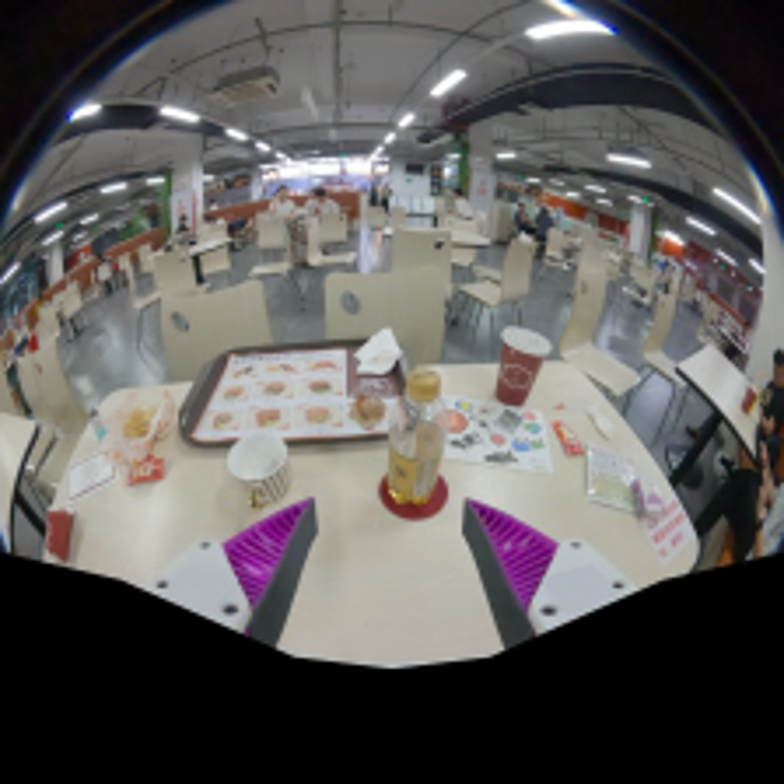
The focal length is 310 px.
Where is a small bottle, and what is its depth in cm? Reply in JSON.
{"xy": [418, 421], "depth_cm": 28.8}
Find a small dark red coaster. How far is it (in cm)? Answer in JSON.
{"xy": [439, 495], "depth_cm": 38.3}
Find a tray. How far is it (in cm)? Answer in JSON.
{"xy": [201, 390], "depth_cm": 49.8}
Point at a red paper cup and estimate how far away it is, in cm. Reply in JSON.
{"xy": [523, 351], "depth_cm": 46.2}
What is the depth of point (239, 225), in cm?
522.9
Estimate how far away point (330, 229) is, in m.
3.427
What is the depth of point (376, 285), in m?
0.793
